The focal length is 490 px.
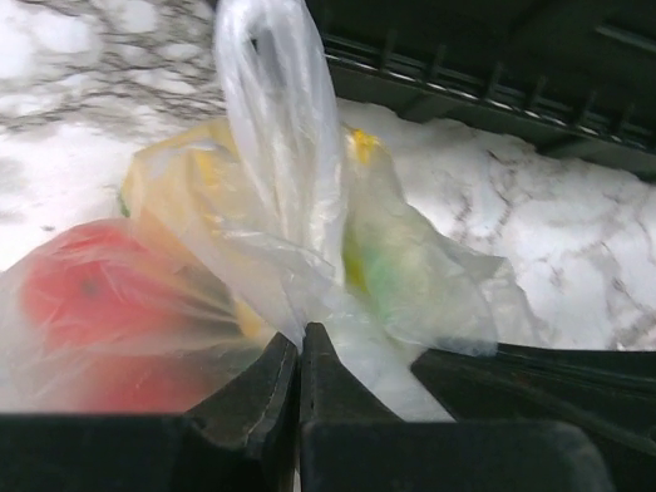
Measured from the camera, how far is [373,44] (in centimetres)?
22.6

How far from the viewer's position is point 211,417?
7.7 cm

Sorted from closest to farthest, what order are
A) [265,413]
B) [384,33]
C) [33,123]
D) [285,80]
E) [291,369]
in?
[265,413] < [291,369] < [285,80] < [384,33] < [33,123]

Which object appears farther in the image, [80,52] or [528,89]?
[80,52]

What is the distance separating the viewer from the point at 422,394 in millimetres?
165

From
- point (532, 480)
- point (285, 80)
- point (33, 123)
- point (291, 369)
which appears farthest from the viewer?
point (33, 123)

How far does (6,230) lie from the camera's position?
0.276 metres

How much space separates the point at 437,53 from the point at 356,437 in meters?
0.227

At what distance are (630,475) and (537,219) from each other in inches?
11.01

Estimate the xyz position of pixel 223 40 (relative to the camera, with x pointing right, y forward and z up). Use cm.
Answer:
(-3.4, 16.4, 6.7)

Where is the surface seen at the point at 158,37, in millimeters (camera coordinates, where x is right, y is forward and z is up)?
(-105, 308, 129)

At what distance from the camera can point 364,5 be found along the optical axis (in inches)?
8.26

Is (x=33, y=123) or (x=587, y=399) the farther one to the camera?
(x=33, y=123)

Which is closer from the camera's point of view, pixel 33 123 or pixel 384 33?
pixel 384 33

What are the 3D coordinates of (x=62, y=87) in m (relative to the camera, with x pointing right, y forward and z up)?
(-0.156, 0.290, 0.093)

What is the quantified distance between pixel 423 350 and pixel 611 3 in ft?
0.505

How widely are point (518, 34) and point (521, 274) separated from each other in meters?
0.201

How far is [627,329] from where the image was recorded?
0.398 m

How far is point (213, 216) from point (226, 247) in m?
0.013

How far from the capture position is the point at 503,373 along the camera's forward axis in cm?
15.0

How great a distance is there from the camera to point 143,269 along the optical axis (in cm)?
23.1

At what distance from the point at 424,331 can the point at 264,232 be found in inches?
2.55

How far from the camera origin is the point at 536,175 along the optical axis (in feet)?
1.251
